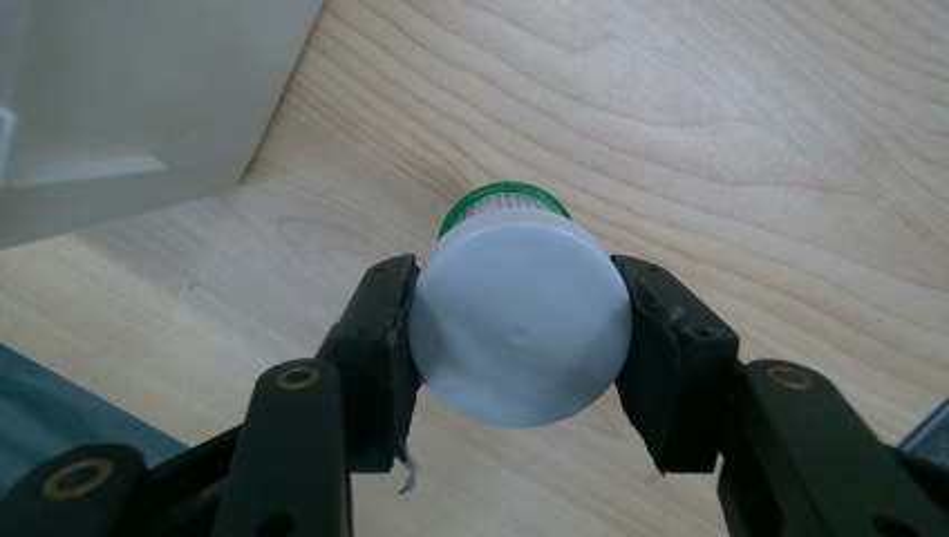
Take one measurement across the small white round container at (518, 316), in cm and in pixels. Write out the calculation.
Actual size ≈ 3.5 cm
Edges: (426, 267), (623, 357)
Size in the image = sqrt((623 - 426)^2 + (357 - 267)^2) = 217 px
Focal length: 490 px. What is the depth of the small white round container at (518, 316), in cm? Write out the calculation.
Depth = focal length * actual size / size in the image = 490 * 3.5 / 217 = 7.9 cm
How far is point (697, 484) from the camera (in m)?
0.22
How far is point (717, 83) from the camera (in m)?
0.18
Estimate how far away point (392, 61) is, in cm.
18.1
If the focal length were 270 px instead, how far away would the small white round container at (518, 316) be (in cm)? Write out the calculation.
Depth = focal length * actual size / size in the image = 270 * 3.5 / 217 = 4.4 cm
